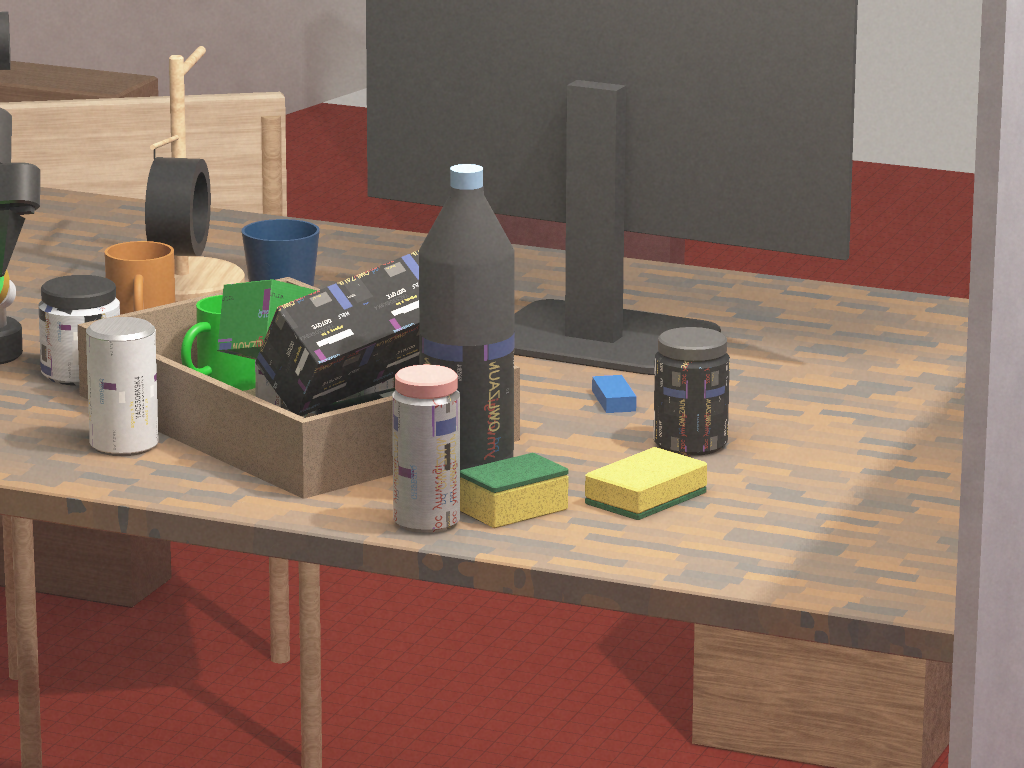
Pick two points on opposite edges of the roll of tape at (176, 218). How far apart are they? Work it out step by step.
Actual size ≈ 10.2 cm
Edge pixels: (175, 255), (179, 158)
Apparent size = sqrt((179 - 175)^2 + (255 - 158)^2) = 97 px
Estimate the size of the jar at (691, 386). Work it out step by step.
Actual size ≈ 12.4 cm
Edge pixels: (690, 455), (692, 327)
Apparent size = sqrt((692 - 690)^2 + (455 - 327)^2) = 128 px
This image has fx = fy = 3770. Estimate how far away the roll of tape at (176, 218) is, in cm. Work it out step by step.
Distance = focal length * actual size / apparent size = 3770 * 10.2 / 97 = 396.4 cm
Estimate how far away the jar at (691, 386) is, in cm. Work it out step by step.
Distance = focal length * actual size / apparent size = 3770 * 12.4 / 128 = 365.2 cm
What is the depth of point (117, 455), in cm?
361.9
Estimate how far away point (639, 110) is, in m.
3.863
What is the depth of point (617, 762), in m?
5.179
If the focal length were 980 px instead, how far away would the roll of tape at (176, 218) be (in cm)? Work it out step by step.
Distance = focal length * actual size / apparent size = 980 * 10.2 / 97 = 103.1 cm
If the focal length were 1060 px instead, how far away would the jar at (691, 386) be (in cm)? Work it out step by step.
Distance = focal length * actual size / apparent size = 1060 * 12.4 / 128 = 102.7 cm
